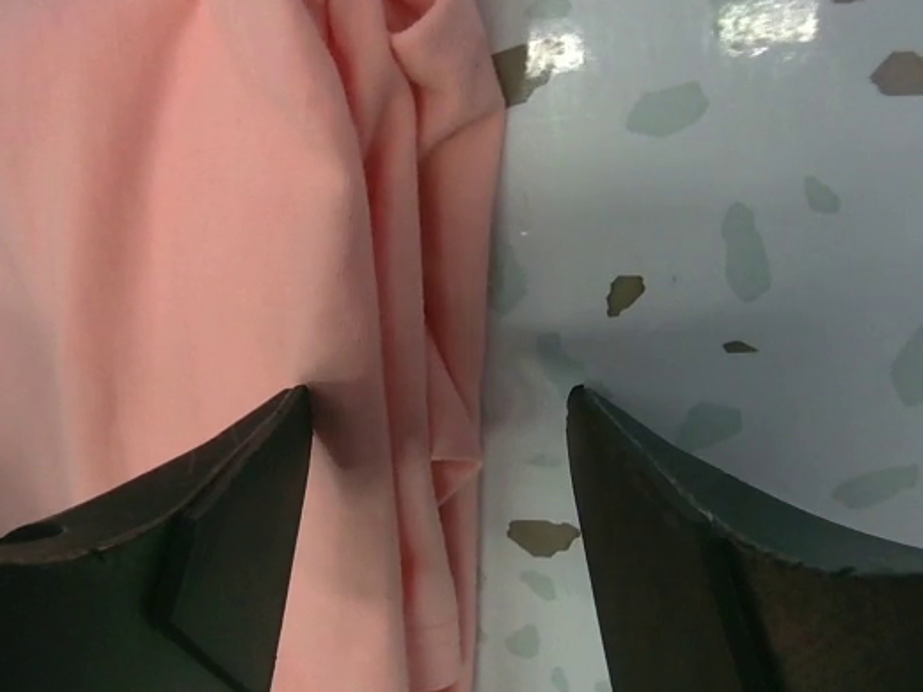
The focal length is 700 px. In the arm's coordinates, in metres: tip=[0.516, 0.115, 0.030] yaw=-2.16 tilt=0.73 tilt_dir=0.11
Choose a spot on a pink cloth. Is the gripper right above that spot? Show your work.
Pink cloth: pixel (187, 123)
Where the gripper would land: (453, 393)
Gap right in the picture ≈ -0.061 m
Gap up in the picture ≈ 0.058 m
Picture right, in the arm's axes = (cos(yaw), sin(yaw)) = (cos(-2.16), sin(-2.16)) = (-0.556, -0.831)
Picture up, in the arm's axes = (-sin(yaw), cos(yaw)) = (0.831, -0.556)
Move = gap right × picture right + gap up × picture up = -0.061 × (-0.556, -0.831) + 0.058 × (0.831, -0.556) = (0.082, 0.018) m
New position = tip + move = (0.516, 0.115) + (0.082, 0.018) = (0.598, 0.133) m
Length of the move = √(0.082² + 0.018²) = 0.084 m
Lined up (within 0.02 m)? 0.084 ≥ 0.02, so no
